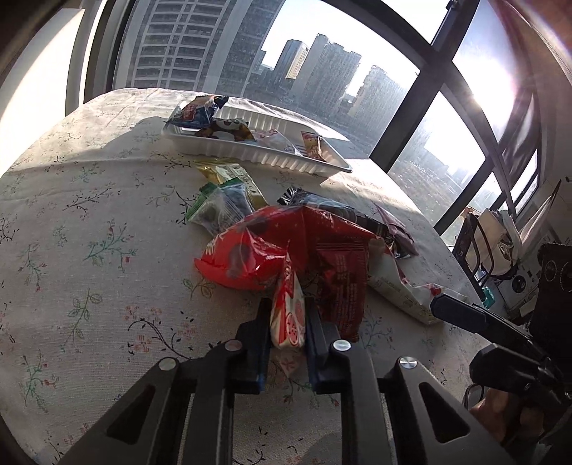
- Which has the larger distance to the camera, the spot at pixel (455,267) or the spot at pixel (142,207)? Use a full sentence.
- Of the spot at pixel (455,267) and the spot at pixel (142,207), the one with the larger depth is the spot at pixel (455,267).
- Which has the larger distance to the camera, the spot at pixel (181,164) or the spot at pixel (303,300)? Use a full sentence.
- Of the spot at pixel (181,164) and the spot at pixel (303,300), the more distant from the viewpoint is the spot at pixel (181,164).
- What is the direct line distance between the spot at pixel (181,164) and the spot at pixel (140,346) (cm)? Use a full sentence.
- The spot at pixel (181,164) and the spot at pixel (140,346) sit about 20 centimetres from each other.
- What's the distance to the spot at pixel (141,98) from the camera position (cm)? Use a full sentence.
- The spot at pixel (141,98) lies at roughly 34 centimetres from the camera.
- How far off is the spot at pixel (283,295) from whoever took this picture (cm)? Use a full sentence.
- The distance between the lens and the spot at pixel (283,295) is 9 centimetres.
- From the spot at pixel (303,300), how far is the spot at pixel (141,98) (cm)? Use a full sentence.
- Going straight from the spot at pixel (303,300) to the spot at pixel (141,98) covers 57 centimetres.
